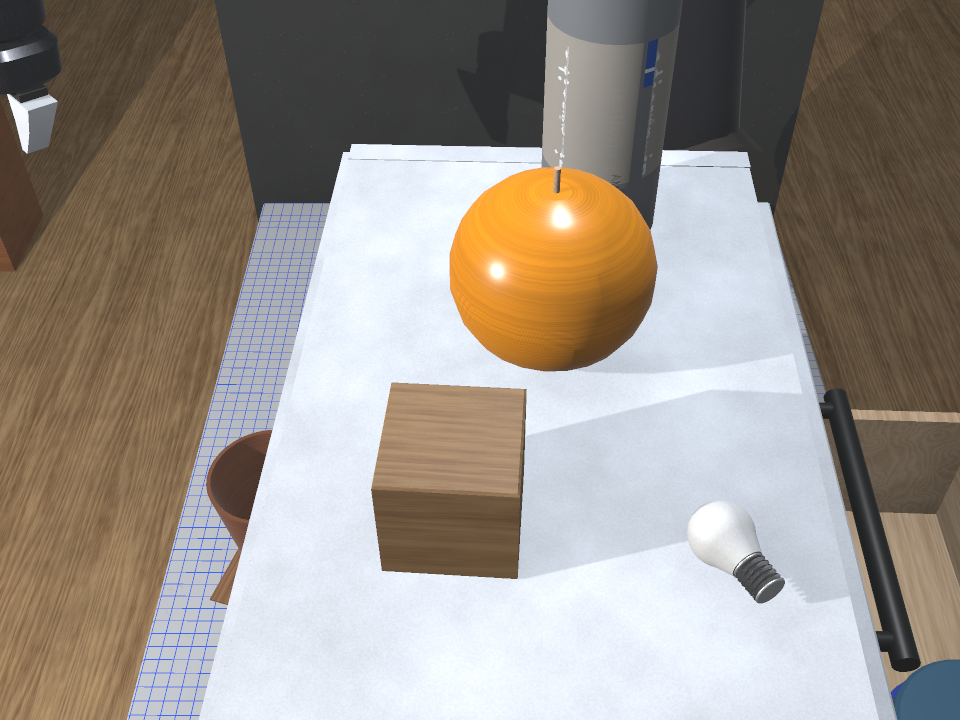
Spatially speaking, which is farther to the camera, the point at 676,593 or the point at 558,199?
the point at 558,199

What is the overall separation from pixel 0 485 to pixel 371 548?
155.4cm

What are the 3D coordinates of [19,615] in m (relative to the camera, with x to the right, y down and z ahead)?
(-0.682, 0.378, 1.539)

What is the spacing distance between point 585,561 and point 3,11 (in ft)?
1.645

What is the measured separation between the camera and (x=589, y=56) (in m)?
0.405

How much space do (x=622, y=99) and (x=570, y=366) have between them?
0.362 ft

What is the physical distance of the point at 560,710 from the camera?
1.046 ft

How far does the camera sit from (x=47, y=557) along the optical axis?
1612 millimetres

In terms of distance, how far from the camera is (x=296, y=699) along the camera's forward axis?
32.2 centimetres

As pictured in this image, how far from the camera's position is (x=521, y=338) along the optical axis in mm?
383

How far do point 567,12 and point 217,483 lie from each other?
50.9 centimetres

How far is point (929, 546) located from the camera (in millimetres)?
667

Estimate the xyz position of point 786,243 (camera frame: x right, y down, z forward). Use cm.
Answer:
(63.3, -24.1, 214.7)

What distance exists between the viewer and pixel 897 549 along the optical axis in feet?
2.183

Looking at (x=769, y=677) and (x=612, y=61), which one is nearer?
(x=769, y=677)

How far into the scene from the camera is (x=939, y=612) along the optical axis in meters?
0.633

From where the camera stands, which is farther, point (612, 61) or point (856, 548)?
point (856, 548)
